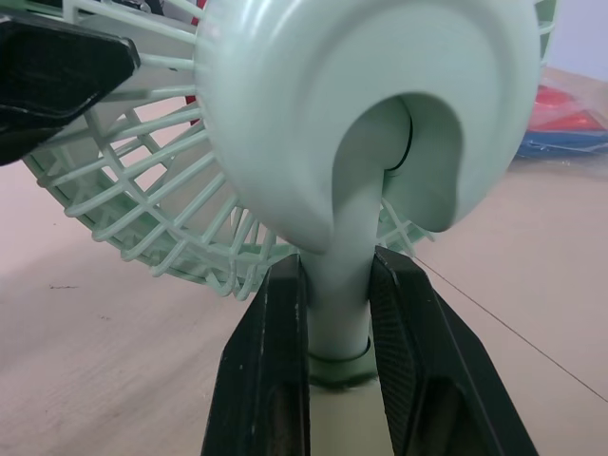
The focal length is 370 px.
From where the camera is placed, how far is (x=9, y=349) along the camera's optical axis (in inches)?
10.44

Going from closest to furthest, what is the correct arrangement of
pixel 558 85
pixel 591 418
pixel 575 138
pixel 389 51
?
pixel 389 51
pixel 591 418
pixel 575 138
pixel 558 85

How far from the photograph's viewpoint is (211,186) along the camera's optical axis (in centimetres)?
8.7

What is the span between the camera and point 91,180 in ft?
0.30

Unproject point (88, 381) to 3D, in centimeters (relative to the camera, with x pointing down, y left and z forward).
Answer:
(10.0, 14.2, 23.9)

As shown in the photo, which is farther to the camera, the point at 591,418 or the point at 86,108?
the point at 591,418

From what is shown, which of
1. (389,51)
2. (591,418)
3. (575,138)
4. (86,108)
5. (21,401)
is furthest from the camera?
(575,138)

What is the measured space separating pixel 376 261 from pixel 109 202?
6.4 cm

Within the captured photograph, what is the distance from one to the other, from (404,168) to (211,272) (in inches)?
2.24

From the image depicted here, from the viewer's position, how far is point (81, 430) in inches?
8.53

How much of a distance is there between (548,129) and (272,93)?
1.179 ft

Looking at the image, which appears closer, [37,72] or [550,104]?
[37,72]

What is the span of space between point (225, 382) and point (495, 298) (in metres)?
0.23

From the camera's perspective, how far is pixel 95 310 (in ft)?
0.93

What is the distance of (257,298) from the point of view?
0.07 m

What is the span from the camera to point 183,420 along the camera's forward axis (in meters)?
0.21

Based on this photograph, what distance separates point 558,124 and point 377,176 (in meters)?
0.35

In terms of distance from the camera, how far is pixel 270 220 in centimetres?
6.1

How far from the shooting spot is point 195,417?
214 millimetres

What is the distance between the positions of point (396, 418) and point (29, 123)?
0.09 metres

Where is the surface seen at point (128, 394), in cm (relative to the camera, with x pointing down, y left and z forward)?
(10.4, 11.1, 23.0)

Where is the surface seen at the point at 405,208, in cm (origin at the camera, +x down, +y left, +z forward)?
(-0.4, -2.0, 7.5)

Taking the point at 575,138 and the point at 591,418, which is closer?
the point at 591,418
